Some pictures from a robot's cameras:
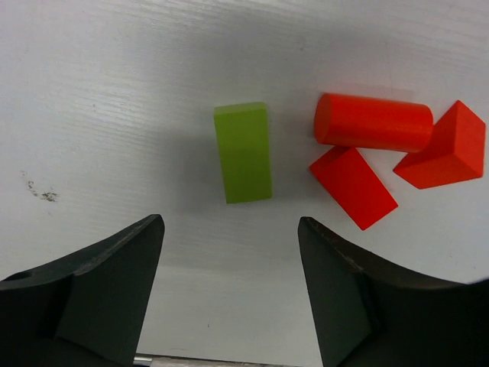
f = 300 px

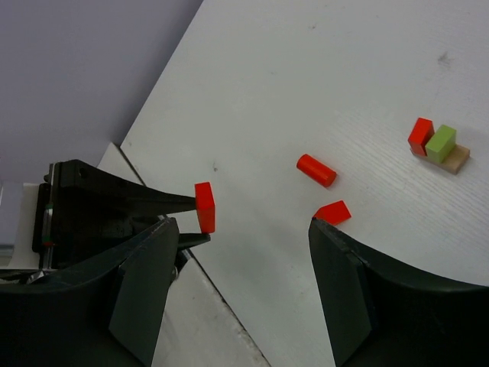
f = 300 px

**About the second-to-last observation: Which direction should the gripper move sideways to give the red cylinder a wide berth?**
left

